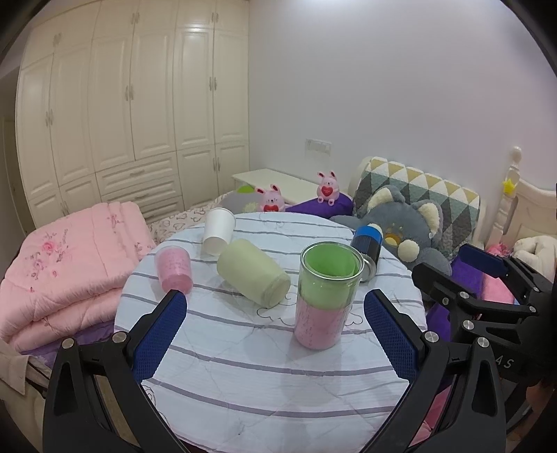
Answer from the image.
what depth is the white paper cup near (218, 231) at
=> Estimated at 417 mm.
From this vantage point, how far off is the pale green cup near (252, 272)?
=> It's roughly 306 mm from the lens.
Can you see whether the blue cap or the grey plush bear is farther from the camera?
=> The grey plush bear, I'd say.
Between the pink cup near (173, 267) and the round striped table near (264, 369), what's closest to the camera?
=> The round striped table is closest.
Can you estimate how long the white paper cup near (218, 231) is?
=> around 107 mm
